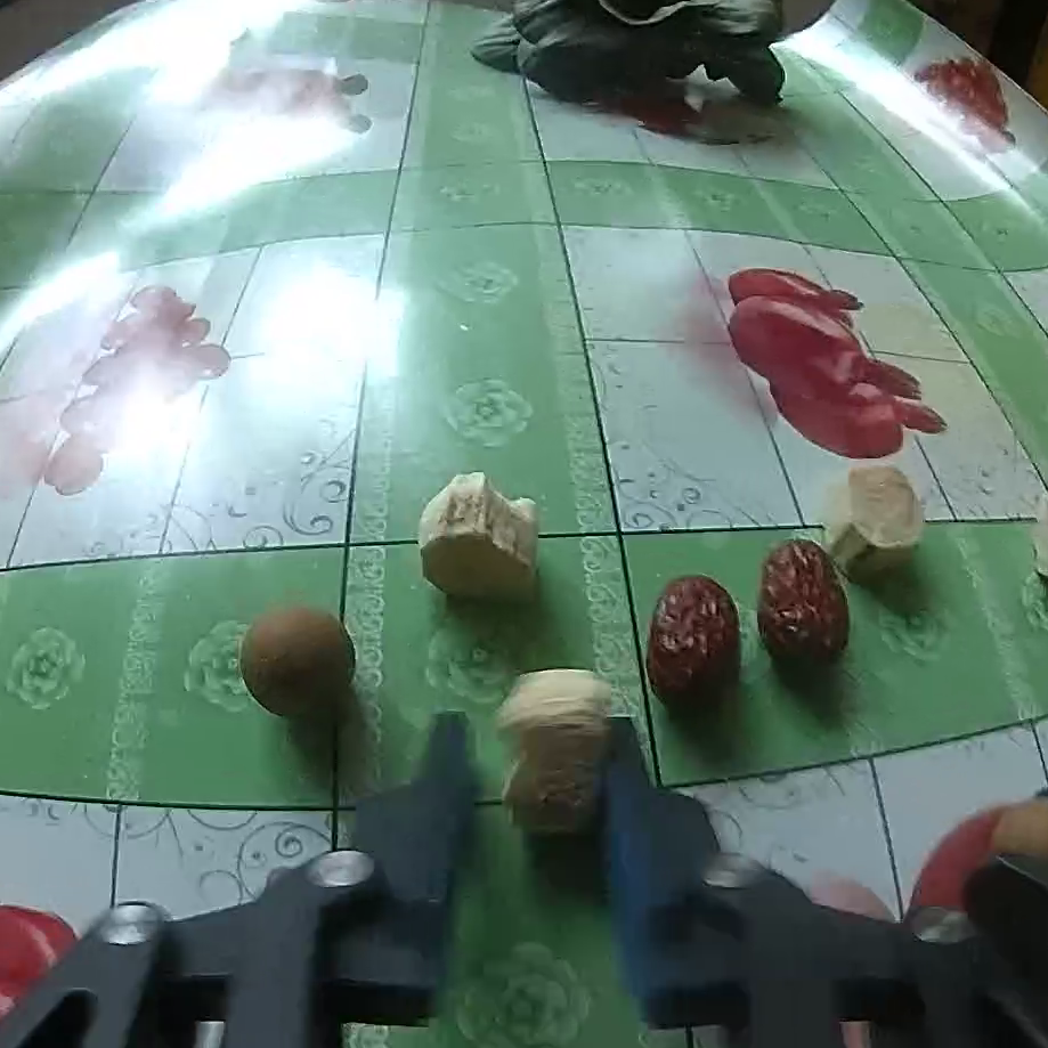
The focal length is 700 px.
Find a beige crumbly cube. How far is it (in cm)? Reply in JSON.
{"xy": [478, 542], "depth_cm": 13.2}
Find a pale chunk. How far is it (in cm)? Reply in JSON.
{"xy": [870, 511], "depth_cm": 15.1}
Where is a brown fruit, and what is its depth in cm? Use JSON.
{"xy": [801, 587], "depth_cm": 13.8}
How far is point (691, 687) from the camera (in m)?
0.131
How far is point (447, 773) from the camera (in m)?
0.102
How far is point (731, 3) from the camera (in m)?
0.283
